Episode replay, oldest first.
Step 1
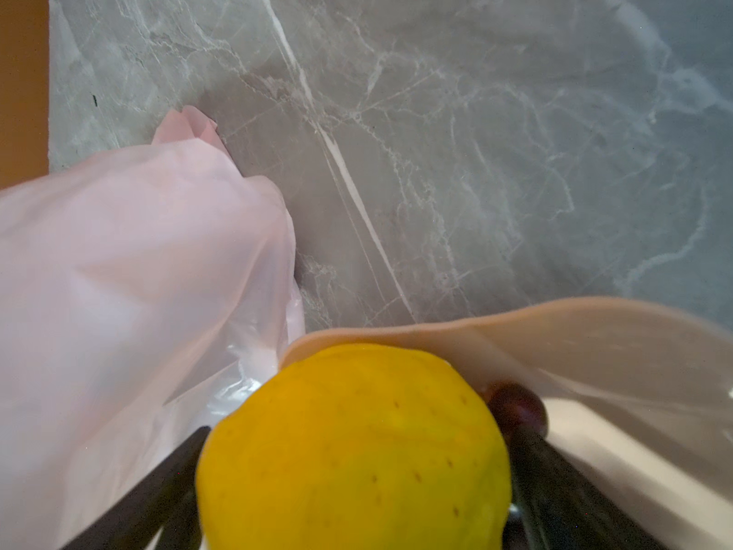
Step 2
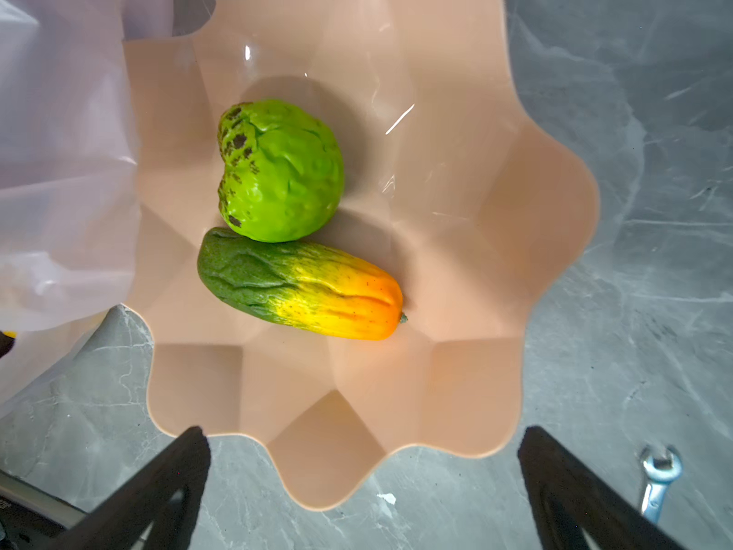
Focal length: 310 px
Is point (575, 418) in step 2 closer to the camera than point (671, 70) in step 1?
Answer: No.
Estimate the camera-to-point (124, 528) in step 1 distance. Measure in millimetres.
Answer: 61 mm.
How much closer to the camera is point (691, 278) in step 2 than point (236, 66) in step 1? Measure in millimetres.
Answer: 38 mm.
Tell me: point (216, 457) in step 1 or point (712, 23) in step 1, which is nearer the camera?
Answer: Point (216, 457) in step 1.
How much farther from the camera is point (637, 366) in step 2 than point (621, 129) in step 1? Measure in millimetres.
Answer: 66 mm.
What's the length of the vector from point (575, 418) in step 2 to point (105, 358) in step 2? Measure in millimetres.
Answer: 364 mm.
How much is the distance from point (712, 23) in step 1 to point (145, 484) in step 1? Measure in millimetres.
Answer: 208 mm.
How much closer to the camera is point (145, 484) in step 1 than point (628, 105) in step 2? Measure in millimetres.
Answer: 94 mm.
